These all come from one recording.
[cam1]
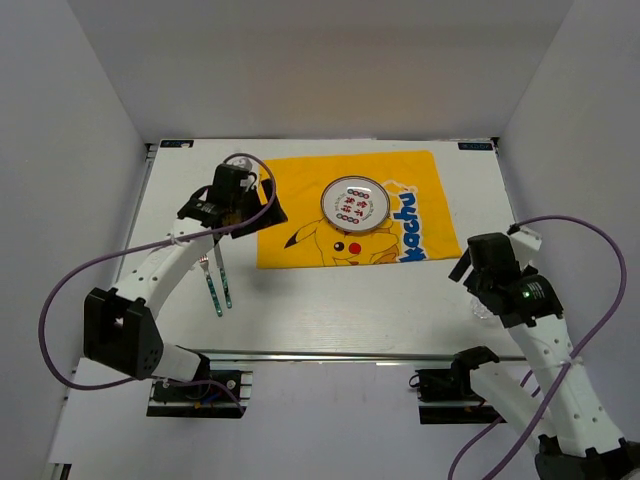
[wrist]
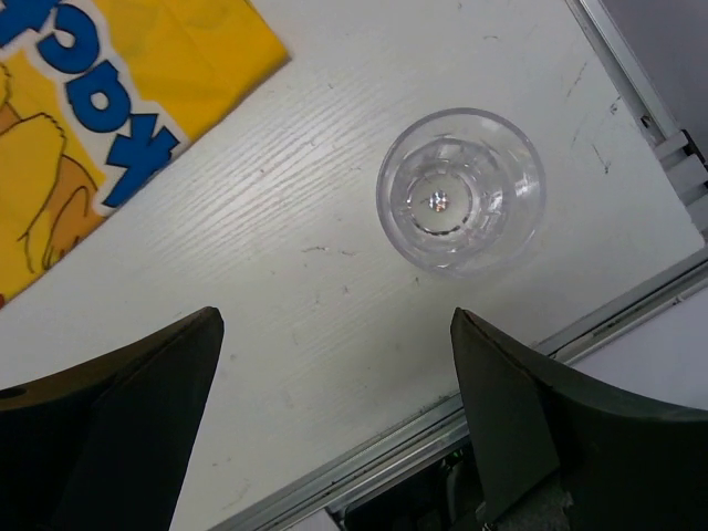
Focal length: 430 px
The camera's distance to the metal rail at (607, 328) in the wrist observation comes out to 30.0 centimetres.
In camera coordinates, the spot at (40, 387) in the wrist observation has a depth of 7.9 centimetres.
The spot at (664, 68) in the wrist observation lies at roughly 28.5 centimetres from the camera.
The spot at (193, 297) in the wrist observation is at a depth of 31.9 centimetres.
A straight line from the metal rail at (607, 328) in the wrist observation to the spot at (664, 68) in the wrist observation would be 17.9 centimetres long.
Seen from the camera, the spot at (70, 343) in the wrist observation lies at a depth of 32.9 centimetres.
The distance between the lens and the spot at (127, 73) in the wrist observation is 30.2 centimetres.
